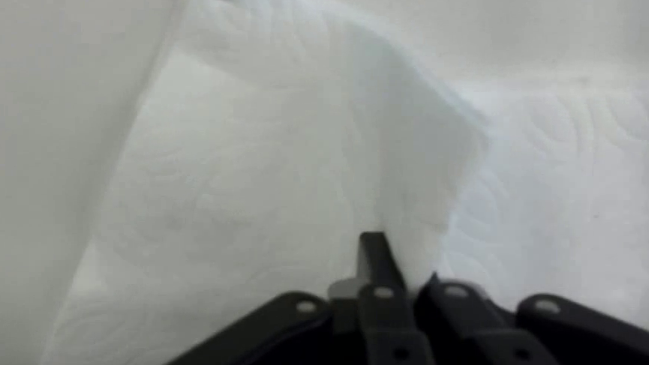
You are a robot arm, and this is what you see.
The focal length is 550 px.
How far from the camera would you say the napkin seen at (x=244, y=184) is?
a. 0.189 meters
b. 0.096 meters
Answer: a
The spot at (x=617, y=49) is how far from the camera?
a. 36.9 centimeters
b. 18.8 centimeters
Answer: b
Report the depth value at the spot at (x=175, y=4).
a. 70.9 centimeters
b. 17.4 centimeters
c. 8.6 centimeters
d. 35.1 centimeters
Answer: b
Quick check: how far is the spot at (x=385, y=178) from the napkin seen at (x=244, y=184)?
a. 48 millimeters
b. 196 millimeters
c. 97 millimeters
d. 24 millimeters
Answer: a
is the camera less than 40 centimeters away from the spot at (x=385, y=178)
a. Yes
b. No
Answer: a
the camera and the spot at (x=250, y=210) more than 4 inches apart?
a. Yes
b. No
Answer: a
